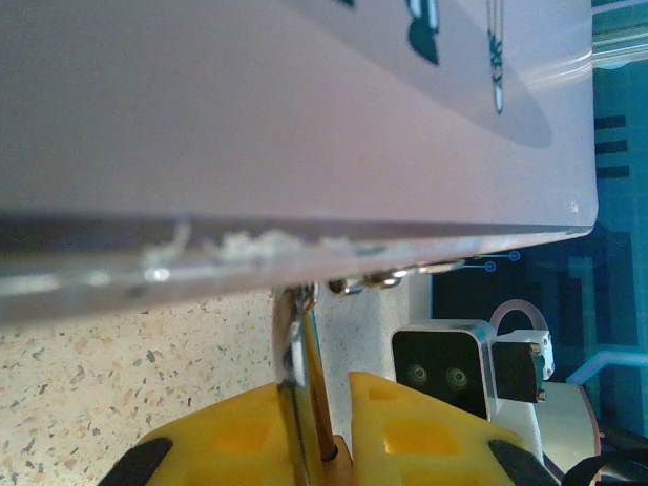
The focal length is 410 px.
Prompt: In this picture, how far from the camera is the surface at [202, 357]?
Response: Around 6.6 inches.

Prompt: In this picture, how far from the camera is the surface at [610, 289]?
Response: Around 24.9 inches.

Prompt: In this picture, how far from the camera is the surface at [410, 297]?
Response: Around 20.8 inches.

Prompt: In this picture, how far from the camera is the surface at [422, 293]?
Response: Around 23.8 inches.

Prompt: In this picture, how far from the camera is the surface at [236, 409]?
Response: Around 2.8 inches.

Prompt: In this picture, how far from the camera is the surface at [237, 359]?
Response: Around 7.5 inches.

